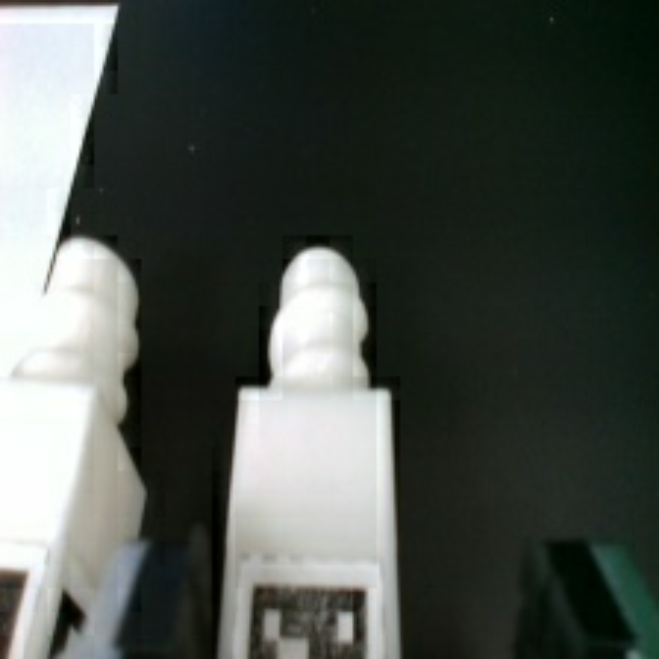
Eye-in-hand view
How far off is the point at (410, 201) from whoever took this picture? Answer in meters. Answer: 0.148 metres
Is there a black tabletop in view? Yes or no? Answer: yes
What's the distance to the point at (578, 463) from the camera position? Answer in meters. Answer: 0.119 metres
